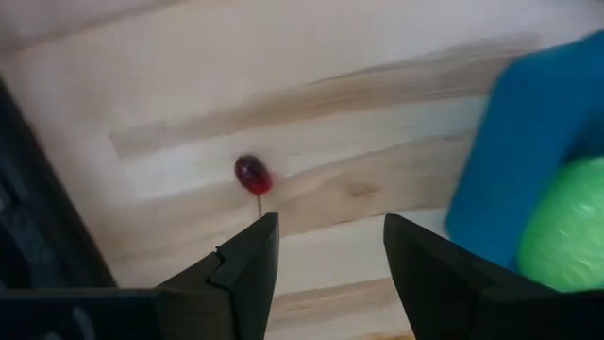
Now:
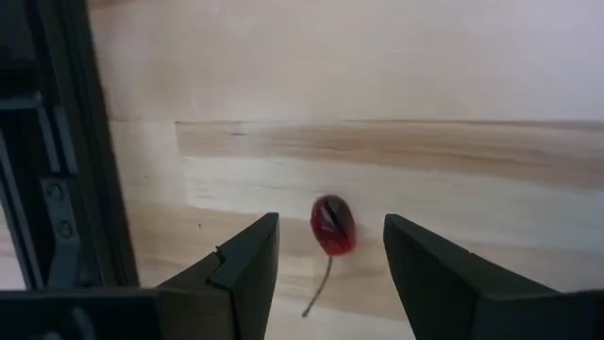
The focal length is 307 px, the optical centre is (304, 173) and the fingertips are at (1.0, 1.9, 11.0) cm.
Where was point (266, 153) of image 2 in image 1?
[191, 140]
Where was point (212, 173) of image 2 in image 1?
[152, 167]
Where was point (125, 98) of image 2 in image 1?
[55, 127]
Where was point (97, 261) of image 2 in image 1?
[73, 267]
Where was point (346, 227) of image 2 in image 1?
[262, 174]
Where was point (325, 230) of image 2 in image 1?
[247, 180]
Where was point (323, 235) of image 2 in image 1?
[247, 184]
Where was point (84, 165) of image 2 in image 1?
[34, 191]
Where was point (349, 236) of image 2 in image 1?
[266, 180]
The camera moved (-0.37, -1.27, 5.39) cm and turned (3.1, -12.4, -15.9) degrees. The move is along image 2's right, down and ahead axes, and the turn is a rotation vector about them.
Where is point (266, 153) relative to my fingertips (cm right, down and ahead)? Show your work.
Match in image 1: (191, 140)
Lens distortion: small, but the shift is too small to rely on once the turn is undone
Depth: about 13.6 cm
Right of the camera = (x - centre x) * depth / focal length = (266 - 304) * 13.6 / 307 = -1.7 cm
Down from the camera = (y - centre y) * depth / focal length = (153 - 173) * 13.6 / 307 = -0.9 cm
Offset = (right, down, depth) - fingertips = (-1.7, -0.9, 13.6) - (1.0, 1.9, 11.0) = (-2.7, -2.8, 2.6) cm
If I closed now, would that point be between the fingertips? no
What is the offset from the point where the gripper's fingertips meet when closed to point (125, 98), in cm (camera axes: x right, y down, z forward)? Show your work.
Match in image 1: (55, 127)
Lens distortion: small
With the camera's turn undone = (55, 127) rotated by (-3.1, 12.4, 15.9) degrees = (167, 100)
Shift in x = 167 - 125 = 42 px
Pixels from centre = 167 - 304 = -137 px
Depth = (focal length * move right - pixels from centre * move ahead) / shift = (307 * (-0.37) - (-137) * 5.39) / 42 = (-113.59 - (-738.43)) / 42 = 624.84 / 42 = 14.9 cm
Right of the camera = (x - centre x) * depth / focal length = (125 - 304) * 14.9 / 307 = -8.7 cm
Down from the camera = (y - centre y) * depth / focal length = (98 - 173) * 14.9 / 307 = -3.6 cm
Offset = (right, down, depth) - fingertips = (-8.7, -3.6, 14.9) - (1.0, 1.9, 11.0) = (-9.7, -5.5, 3.9) cm
If I closed now, would that point be between the fingertips? no
